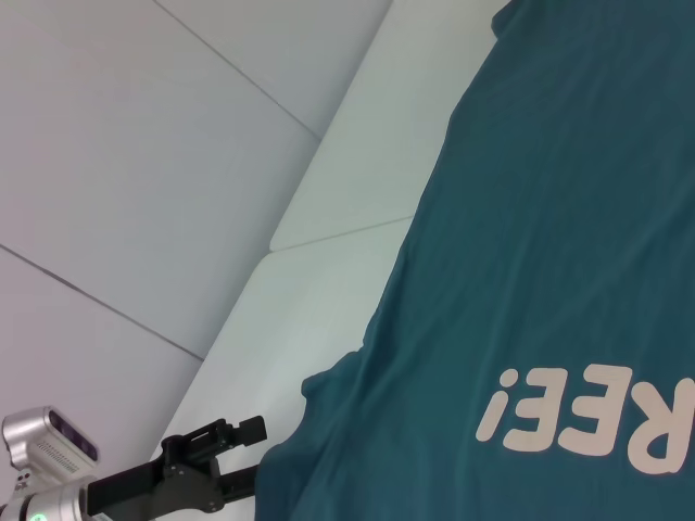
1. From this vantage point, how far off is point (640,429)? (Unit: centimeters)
33.9 centimeters, roughly.
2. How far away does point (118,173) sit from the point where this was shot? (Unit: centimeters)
It's roughly 84.5 centimeters from the lens.
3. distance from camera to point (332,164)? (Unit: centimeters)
Roughly 90.3 centimeters from the viewpoint.
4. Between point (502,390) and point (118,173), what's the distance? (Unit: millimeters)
It's about 608 millimeters.
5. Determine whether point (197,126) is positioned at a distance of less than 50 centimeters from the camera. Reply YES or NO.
NO
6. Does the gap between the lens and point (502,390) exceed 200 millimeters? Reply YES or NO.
YES
